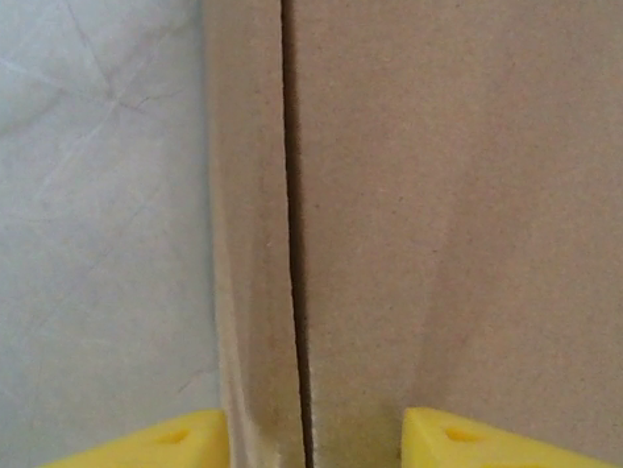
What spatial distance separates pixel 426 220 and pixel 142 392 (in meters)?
0.072

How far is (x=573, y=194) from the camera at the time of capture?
125mm

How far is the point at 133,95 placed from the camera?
0.379 ft

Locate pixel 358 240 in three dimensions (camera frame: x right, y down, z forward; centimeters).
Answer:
(0.9, 0.1, 9.9)

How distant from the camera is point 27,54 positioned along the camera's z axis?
0.107 m

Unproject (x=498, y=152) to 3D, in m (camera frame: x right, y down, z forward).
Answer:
(0.042, -0.018, 0.115)

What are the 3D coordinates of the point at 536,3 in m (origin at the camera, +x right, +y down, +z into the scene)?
(0.053, -0.054, 0.121)

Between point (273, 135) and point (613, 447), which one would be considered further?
point (613, 447)

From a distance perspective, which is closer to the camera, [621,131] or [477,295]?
[477,295]

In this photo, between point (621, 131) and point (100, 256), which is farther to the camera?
point (621, 131)

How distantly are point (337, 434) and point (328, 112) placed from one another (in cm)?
6.0

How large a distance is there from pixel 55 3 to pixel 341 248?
0.081 metres

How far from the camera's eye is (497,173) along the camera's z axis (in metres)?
0.114

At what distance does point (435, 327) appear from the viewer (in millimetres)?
105

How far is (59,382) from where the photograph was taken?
4.20 inches

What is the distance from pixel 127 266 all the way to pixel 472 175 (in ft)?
0.255

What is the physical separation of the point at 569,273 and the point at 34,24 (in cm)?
13.2

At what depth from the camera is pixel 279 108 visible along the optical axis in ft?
0.303

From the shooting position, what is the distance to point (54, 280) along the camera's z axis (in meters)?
0.107

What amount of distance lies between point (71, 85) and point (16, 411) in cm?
6.9

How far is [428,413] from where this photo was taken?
0.086 m
